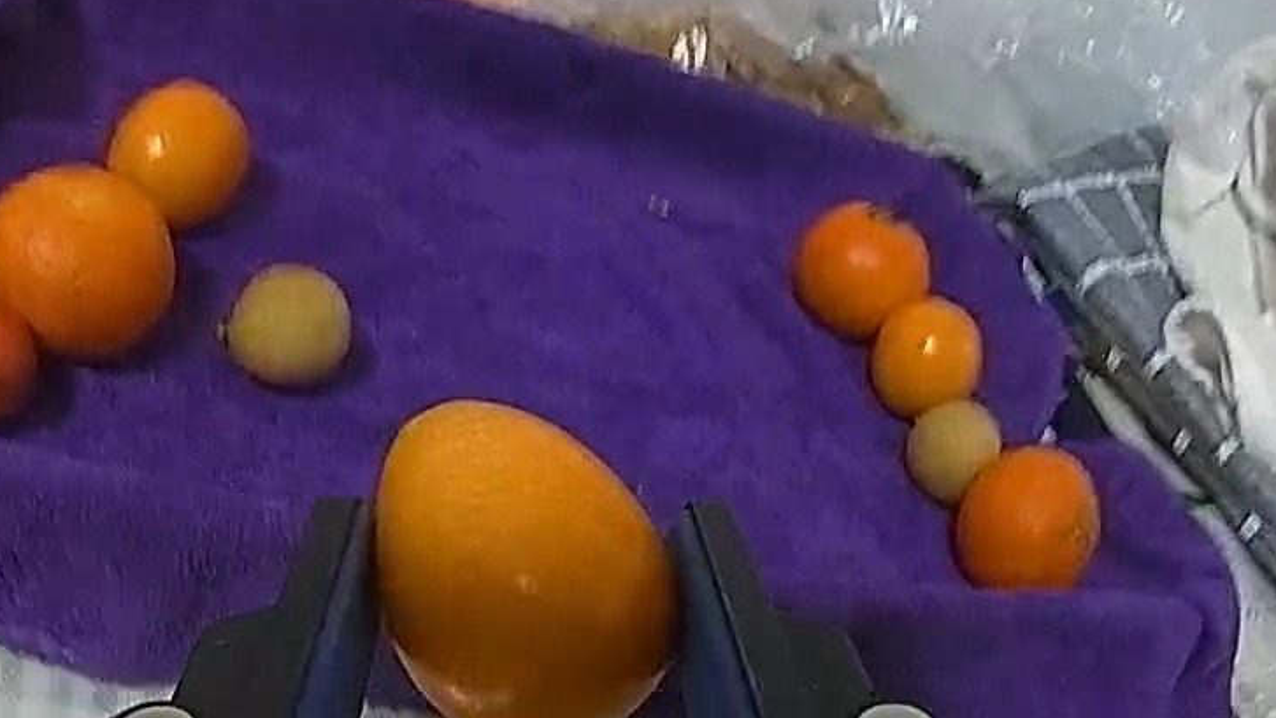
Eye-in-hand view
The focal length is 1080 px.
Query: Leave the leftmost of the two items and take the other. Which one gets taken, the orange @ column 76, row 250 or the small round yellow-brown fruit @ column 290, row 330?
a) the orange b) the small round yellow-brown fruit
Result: b
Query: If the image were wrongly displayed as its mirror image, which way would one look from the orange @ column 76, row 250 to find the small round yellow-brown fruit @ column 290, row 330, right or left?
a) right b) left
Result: b
